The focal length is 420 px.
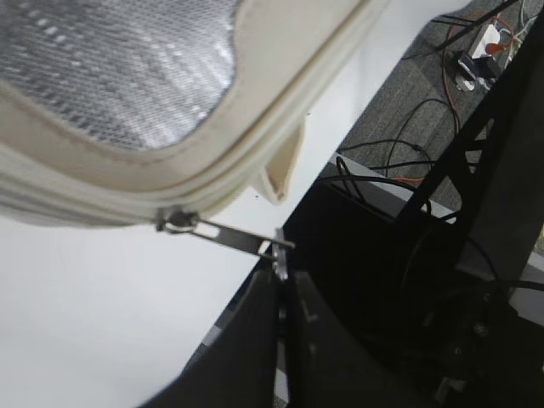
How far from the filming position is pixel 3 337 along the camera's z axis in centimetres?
21.9

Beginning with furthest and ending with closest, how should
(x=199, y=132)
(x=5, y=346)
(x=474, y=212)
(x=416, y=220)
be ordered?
(x=416, y=220) > (x=474, y=212) > (x=5, y=346) > (x=199, y=132)

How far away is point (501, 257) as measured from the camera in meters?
0.441

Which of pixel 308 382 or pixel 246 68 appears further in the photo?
pixel 246 68

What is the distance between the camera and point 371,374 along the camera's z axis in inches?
2.78

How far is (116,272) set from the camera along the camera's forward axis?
0.792 ft

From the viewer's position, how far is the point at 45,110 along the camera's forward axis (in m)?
0.094

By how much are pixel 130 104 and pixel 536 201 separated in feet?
1.465

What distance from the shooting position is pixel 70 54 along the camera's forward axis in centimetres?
9.5

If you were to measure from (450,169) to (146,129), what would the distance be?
430mm

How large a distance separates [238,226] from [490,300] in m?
0.256

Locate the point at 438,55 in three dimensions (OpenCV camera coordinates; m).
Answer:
(0.536, -0.434, 1.359)

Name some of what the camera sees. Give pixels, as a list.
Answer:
- silver slider [174, 223]

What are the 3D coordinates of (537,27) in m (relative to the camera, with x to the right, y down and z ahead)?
(0.257, -0.157, 0.408)

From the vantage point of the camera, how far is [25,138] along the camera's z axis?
0.092 m

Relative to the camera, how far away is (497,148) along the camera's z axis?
0.425 meters

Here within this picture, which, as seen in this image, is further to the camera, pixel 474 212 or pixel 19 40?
pixel 474 212

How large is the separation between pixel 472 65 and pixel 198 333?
4.487ft
